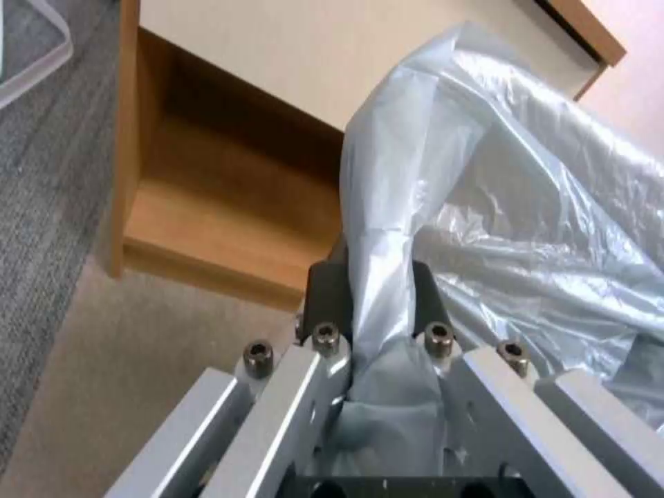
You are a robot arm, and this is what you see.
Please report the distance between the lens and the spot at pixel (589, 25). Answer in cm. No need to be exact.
26 cm
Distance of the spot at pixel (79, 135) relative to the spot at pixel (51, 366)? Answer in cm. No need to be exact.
28 cm
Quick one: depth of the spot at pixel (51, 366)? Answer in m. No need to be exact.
0.36 m
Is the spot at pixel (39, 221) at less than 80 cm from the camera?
yes
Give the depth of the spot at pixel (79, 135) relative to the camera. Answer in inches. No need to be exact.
20 in
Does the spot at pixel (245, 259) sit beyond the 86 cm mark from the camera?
no
